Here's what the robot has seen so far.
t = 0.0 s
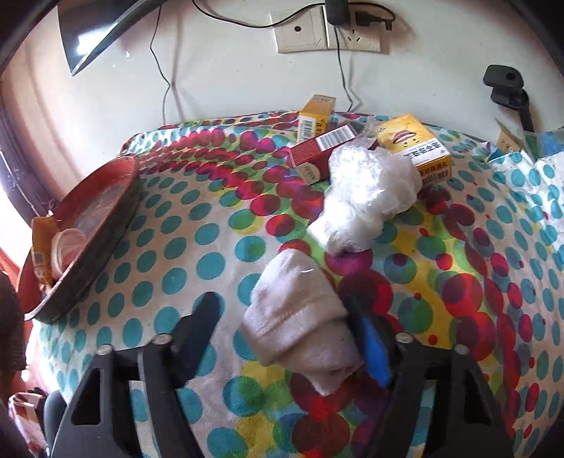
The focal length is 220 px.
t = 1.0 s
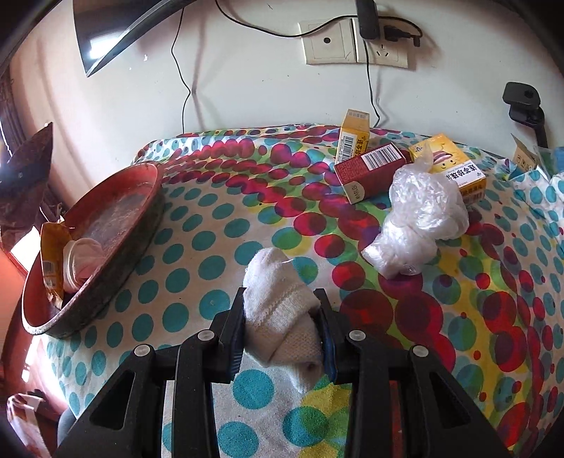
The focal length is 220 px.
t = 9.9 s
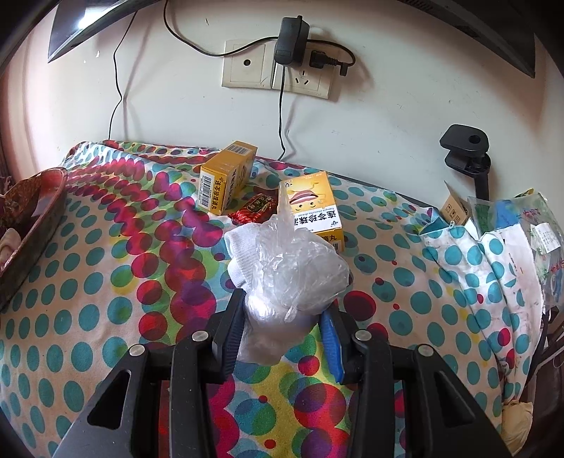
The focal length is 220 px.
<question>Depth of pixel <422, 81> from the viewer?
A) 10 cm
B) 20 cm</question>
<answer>B</answer>
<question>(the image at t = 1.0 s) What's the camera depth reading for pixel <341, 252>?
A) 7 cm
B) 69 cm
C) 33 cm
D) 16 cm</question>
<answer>D</answer>
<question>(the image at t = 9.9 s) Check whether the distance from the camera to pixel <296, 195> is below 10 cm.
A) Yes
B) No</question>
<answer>B</answer>
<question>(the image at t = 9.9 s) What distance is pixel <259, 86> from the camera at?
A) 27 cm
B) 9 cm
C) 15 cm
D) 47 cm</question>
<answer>A</answer>
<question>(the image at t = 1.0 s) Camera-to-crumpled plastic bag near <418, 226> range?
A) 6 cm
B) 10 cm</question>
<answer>B</answer>
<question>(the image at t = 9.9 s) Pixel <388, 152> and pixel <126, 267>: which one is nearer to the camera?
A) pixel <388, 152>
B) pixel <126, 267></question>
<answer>B</answer>
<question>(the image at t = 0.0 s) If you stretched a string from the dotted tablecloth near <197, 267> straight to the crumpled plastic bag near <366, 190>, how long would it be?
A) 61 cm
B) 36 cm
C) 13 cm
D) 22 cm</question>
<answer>C</answer>
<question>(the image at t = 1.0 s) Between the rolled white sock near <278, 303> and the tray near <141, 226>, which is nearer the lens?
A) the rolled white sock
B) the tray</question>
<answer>A</answer>
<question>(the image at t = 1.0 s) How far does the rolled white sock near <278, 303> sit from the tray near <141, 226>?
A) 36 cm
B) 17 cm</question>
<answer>B</answer>
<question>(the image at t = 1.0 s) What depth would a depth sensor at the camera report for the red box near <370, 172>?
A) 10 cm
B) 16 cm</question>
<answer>B</answer>
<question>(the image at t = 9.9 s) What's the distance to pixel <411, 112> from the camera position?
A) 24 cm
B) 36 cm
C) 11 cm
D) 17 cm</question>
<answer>A</answer>
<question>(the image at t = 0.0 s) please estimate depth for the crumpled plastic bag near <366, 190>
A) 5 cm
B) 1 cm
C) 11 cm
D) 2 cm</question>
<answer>C</answer>
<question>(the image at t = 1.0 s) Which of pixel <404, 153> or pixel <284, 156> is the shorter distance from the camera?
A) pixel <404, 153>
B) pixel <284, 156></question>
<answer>A</answer>
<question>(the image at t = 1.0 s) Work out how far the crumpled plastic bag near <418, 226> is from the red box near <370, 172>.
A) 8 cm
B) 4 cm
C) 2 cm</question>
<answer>A</answer>
